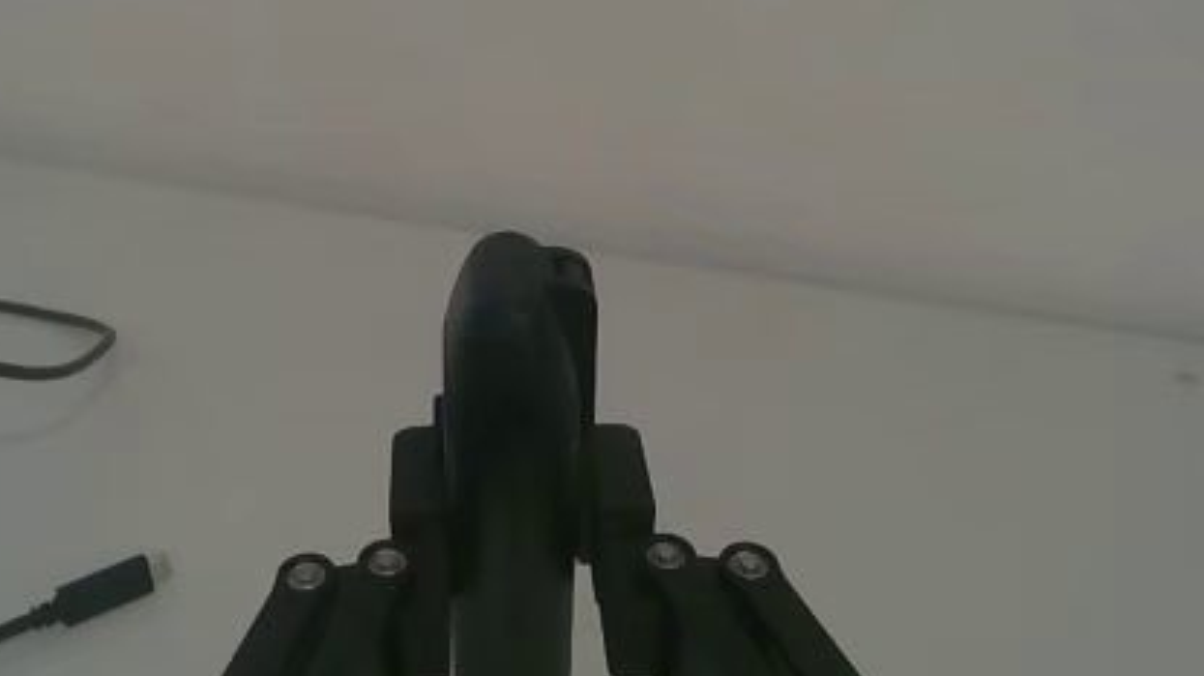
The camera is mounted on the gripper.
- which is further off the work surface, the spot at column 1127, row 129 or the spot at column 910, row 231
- the spot at column 1127, row 129
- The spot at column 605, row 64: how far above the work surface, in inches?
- about 3.6 inches
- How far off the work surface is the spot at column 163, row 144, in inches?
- about 0.7 inches
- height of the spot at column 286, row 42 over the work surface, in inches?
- about 3.4 inches
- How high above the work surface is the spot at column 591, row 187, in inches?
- about 1.1 inches
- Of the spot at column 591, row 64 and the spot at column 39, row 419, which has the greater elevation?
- the spot at column 591, row 64
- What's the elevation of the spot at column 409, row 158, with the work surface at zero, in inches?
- about 1.2 inches
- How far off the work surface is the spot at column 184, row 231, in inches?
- about 0.0 inches
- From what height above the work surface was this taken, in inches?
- about 10.3 inches
